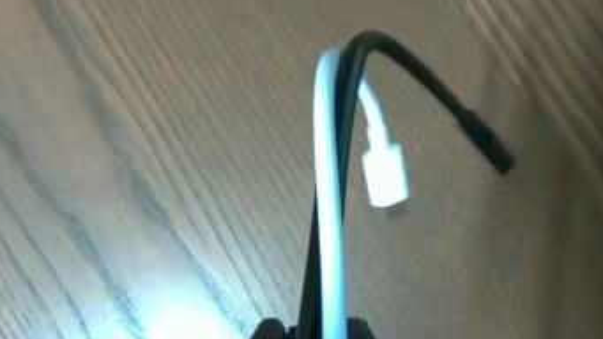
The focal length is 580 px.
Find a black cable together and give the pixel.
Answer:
(310, 304)

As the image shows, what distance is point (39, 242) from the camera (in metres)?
0.315

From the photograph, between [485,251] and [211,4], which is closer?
[485,251]

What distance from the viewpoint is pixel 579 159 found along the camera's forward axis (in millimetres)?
293

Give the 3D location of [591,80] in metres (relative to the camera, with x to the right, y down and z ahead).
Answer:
(0.153, -0.047, 0.297)

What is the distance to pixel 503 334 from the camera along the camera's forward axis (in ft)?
0.942

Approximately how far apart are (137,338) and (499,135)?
21.7 centimetres

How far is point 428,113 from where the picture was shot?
302 millimetres

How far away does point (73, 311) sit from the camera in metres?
0.309

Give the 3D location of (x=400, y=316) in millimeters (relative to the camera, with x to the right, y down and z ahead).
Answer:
(50, 75, 293)

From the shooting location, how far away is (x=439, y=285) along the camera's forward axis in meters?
0.292

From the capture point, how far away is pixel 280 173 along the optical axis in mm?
306

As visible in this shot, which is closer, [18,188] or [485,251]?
[485,251]

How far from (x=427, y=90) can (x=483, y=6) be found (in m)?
0.057

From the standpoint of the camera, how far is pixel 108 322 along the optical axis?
0.306m

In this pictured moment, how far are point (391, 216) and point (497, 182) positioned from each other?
0.058 metres

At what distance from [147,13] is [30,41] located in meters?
0.070

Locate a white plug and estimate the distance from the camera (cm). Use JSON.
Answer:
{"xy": [384, 170], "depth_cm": 30.1}
